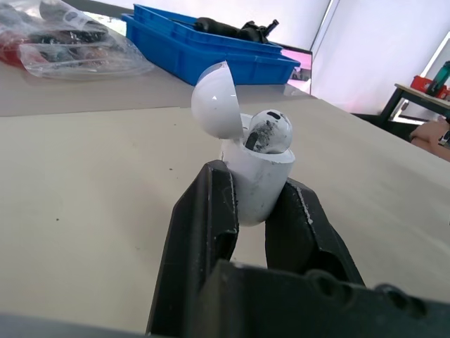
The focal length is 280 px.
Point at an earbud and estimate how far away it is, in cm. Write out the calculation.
Pixel: (271, 128)
Opposite edges: (249, 126), (291, 137)
Apparent size = sqrt((291 - 249)^2 + (137 - 126)^2) = 43 px
Actual size ≈ 1.2 cm
Depth = focal length * actual size / apparent size = 280 * 1.2 / 43 = 7.8 cm
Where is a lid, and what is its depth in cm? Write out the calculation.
Pixel: (214, 105)
Opposite edges: (206, 69), (222, 138)
Apparent size = sqrt((222 - 206)^2 + (138 - 69)^2) = 71 px
Actual size ≈ 2.1 cm
Depth = focal length * actual size / apparent size = 280 * 2.1 / 71 = 8.3 cm
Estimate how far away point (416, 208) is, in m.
0.33
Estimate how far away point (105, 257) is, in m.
0.16
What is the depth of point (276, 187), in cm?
7.8
